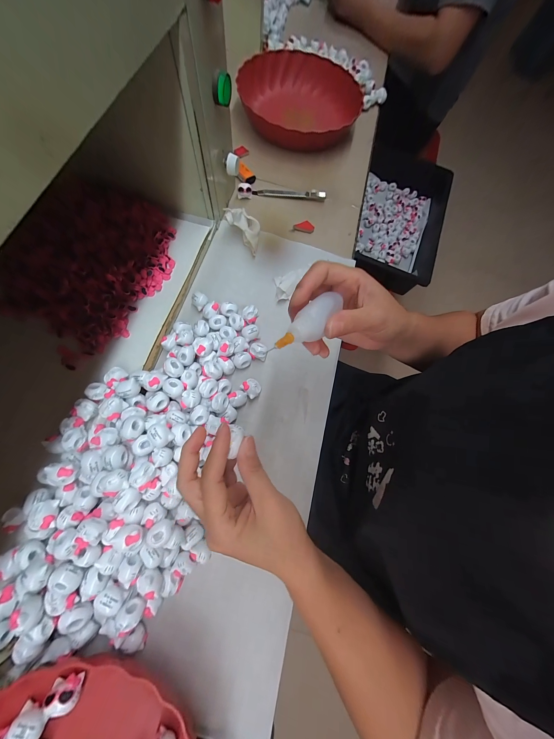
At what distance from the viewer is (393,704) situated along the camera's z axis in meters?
0.183

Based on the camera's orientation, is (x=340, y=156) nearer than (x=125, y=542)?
No

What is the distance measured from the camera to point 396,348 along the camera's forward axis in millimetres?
253

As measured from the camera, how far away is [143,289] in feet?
1.097

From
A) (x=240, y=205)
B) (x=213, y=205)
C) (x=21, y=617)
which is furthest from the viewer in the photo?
(x=240, y=205)

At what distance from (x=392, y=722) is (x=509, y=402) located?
259 millimetres

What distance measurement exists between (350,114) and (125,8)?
1.516 feet

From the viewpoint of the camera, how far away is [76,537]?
21.8cm

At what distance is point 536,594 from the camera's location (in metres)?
0.128

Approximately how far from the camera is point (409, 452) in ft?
0.759

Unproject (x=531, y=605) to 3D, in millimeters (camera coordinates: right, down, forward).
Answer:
(135, 125, 127)

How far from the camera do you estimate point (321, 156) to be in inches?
19.32

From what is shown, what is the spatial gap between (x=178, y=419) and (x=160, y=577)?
15.9cm

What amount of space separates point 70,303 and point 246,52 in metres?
0.741

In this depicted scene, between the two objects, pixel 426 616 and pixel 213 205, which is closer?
pixel 426 616

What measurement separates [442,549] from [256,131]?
67.7cm

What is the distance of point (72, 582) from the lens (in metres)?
0.222

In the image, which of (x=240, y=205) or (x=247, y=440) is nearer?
(x=247, y=440)

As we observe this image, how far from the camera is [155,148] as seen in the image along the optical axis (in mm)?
304

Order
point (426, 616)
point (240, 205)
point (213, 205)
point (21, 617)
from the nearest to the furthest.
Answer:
point (426, 616)
point (21, 617)
point (213, 205)
point (240, 205)

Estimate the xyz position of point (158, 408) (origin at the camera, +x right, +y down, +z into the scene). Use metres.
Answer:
(-0.141, 0.047, 0.286)

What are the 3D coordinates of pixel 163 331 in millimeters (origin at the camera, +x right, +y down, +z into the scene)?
(-156, -53, 330)

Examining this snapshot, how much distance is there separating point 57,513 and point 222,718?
25.7 centimetres
